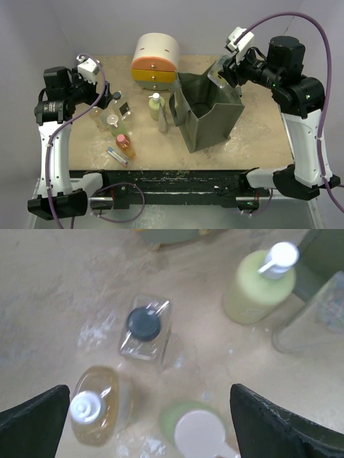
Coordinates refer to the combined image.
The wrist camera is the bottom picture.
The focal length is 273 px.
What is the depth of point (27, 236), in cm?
49.6
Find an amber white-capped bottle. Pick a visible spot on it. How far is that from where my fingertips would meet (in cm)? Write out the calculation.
Where the fingertips would meet: at (148, 390), depth ≈ 14.8 cm
Amber white-capped bottle: at (96, 409), depth ≈ 25.9 cm
Ahead = object depth − fingertip depth = 25.9 − 14.8 = 11.1 cm
Right of the fingertips ≈ -5.6 cm
Down from the fingertips ≈ 3.7 cm
Distance = √(ahead² + right² + down²) = √(11.1² + (-5.6)² + 3.7²) = 13.0 cm
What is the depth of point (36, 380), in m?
0.447
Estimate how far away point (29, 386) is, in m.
0.446
